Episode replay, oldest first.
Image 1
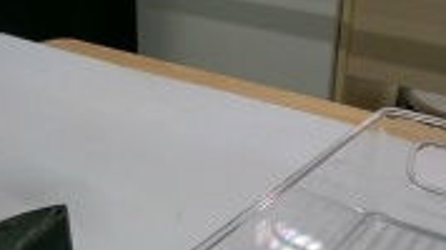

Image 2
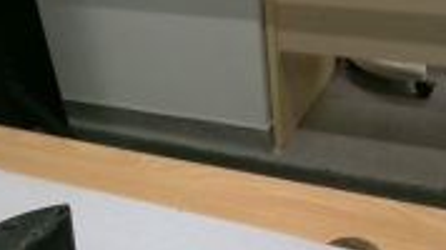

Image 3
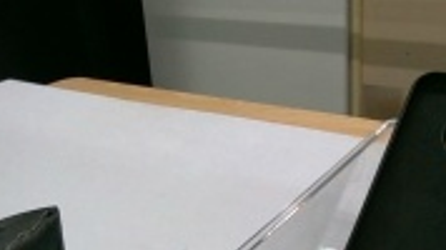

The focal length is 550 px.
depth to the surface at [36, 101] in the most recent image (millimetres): 652
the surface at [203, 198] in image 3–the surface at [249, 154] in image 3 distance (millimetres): 79
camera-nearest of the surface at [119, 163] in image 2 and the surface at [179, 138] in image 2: surface at [119, 163] in image 2
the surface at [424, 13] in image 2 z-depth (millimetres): 1318
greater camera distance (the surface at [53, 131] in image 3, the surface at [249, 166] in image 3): surface at [53, 131] in image 3
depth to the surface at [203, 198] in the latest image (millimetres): 390
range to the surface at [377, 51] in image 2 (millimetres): 1425
